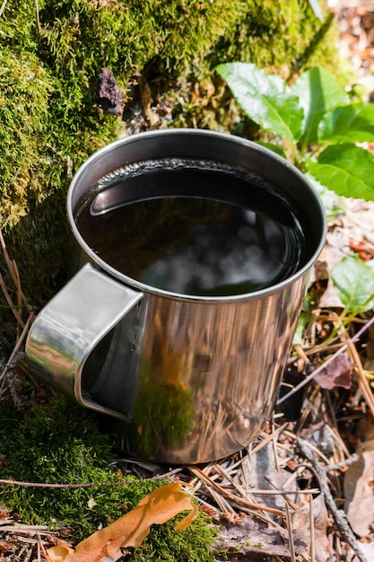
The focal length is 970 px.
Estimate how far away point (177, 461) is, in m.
0.35
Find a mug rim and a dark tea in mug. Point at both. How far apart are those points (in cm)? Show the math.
Mug rim: at (185, 295), depth ≈ 29.6 cm
Dark tea in mug: at (192, 228), depth ≈ 35.6 cm
Offset in the image plane ≈ 2.4 cm
Depth offset = 35.6 - 29.6 = 6.0 cm
Total distance = √(offset in the image plane² + depth offset²) = √(2.4² + 6.0²) = 6.5 cm
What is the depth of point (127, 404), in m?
0.33
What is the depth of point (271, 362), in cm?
33.2
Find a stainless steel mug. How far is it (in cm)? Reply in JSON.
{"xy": [171, 334], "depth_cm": 30.6}
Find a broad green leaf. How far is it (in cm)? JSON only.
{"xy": [264, 98], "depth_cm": 40.1}
